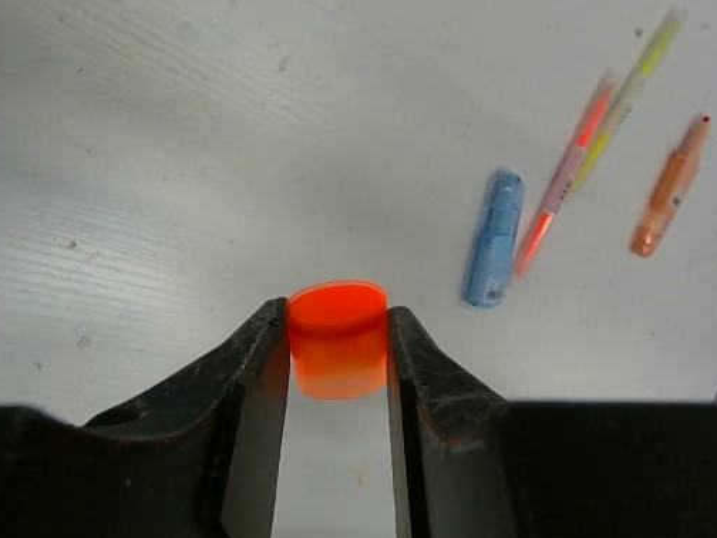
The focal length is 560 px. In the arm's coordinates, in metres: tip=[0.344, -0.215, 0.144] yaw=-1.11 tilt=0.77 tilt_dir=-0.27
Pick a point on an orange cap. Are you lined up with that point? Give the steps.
Orange cap: pixel (336, 319)
Going straight down, the gripper lands at: (339, 317)
Error right in the image ≈ -0.007 m
Error up in the image ≈ 0.006 m
Image right, in the arm's axes = (cos(yaw), sin(yaw)) = (cos(-1.11), sin(-1.11)) = (0.445, -0.896)
Image up, in the arm's axes = (-sin(yaw), cos(yaw)) = (0.896, 0.445)
Move = error right × image right + error up × image up = -0.007 × (0.445, -0.896) + 0.006 × (0.896, 0.445) = (0.002, 0.009) m
Target = tip + move = (0.344, -0.215) + (0.002, 0.009) = (0.346, -0.206) m
Distance to move = √(0.002² + 0.009²) = 0.009 m
Lined up (within 0.02 m)? 0.009 < 0.02, so yes
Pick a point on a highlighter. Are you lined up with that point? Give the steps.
Highlighter: pixel (494, 242)
Going straight down, the gripper lands at: (339, 317)
Error right in the image ≈ 0.174 m
Error up in the image ≈ -0.041 m, after correcting for the viewing angle (in raw pixels, the point is above the landing spot)
Image right, in the arm's axes = (cos(yaw), sin(yaw)) = (cos(-1.11), sin(-1.11)) = (0.445, -0.896)
Image up, in the arm's axes = (-sin(yaw), cos(yaw)) = (0.896, 0.445)
Move = error right × image right + error up × image up = 0.174 × (0.445, -0.896) + (-0.041) × (0.896, 0.445) = (0.041, -0.174) m
Target = tip + move = (0.344, -0.215) + (0.041, -0.174) = (0.385, -0.389) m
Distance to move = √(0.041² + (-0.174)²) = 0.179 m
Lined up (within 0.02 m)? 0.179 ≥ 0.02, so no
